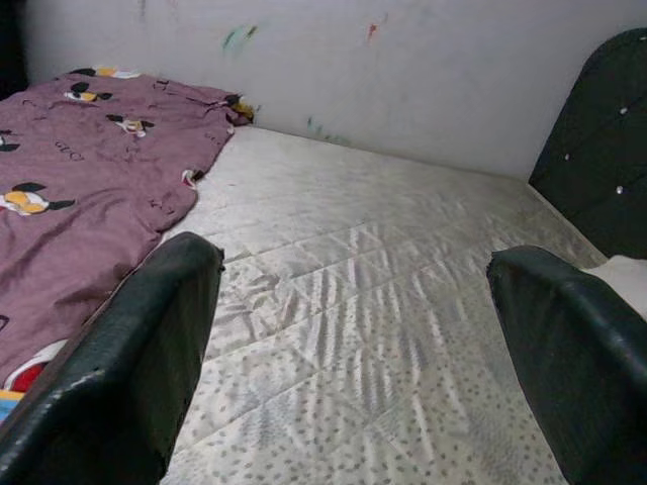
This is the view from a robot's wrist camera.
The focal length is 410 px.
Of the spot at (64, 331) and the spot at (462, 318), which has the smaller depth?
the spot at (64, 331)
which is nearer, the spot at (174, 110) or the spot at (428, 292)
the spot at (428, 292)
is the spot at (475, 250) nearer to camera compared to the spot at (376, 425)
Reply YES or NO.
NO
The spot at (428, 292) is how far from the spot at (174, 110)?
97.4cm
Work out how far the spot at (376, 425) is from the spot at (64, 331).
42.1cm
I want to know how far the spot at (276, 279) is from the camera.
74.0cm
